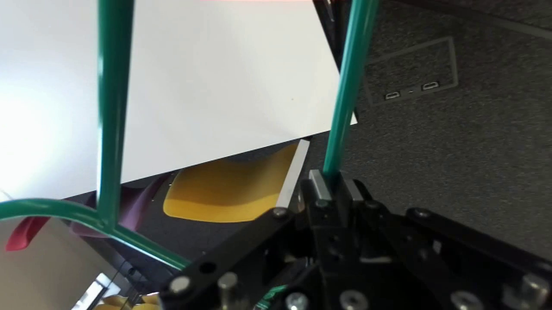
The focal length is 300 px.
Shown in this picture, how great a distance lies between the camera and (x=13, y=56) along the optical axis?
0.764 meters

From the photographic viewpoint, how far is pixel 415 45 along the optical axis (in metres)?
1.159

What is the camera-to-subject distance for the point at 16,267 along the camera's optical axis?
2776mm

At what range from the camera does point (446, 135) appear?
134.5cm

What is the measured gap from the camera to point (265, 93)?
61.4 centimetres

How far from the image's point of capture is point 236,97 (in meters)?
0.641

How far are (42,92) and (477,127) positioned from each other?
1599 millimetres

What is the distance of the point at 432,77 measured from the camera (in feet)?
3.978

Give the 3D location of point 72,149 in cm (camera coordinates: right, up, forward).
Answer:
(-63.2, 1.7, 93.9)

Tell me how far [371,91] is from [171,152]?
92.7 cm

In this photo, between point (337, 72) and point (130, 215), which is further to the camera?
point (130, 215)

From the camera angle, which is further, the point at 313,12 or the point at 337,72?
the point at 337,72

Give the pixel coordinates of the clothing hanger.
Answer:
(349,82)

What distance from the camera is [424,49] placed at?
115.8 centimetres

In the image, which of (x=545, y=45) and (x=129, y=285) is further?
(x=129, y=285)

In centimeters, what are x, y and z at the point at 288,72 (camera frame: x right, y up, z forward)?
(3.2, 15.8, 57.2)

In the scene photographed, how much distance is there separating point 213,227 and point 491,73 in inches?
78.79

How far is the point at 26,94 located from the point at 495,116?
1.687 m
